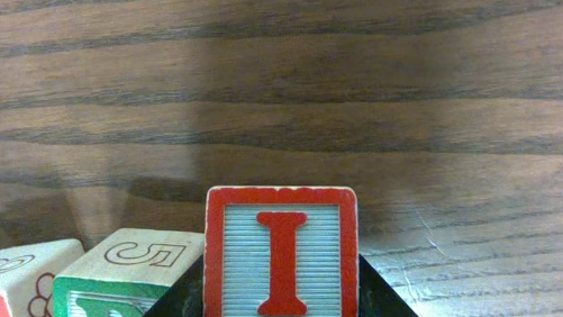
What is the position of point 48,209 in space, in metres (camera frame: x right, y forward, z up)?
(-0.072, 0.112, -0.016)

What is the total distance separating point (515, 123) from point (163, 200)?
10.0 centimetres

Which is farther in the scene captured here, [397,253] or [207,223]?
[397,253]

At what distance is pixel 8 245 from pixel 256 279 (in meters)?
0.092

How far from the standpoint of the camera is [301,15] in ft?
0.313

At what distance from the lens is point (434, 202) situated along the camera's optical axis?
0.103m

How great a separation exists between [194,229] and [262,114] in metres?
0.040

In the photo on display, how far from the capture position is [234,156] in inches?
4.10

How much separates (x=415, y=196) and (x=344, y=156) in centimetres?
2.3

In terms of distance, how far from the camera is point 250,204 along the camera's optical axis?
0.078 metres

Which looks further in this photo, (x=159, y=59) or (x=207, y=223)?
(x=159, y=59)

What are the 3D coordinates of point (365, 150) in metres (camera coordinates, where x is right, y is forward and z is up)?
(0.023, 0.101, 0.002)

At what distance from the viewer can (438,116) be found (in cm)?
9.8

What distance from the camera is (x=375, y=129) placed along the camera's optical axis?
10.0cm

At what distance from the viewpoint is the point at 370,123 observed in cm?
10.0

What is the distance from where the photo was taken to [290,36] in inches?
3.80

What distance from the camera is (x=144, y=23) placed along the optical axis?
0.099 metres

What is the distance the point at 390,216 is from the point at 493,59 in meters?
0.050

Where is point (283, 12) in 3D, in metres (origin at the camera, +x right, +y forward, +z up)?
(0.001, 0.095, 0.039)

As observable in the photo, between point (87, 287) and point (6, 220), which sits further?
point (6, 220)
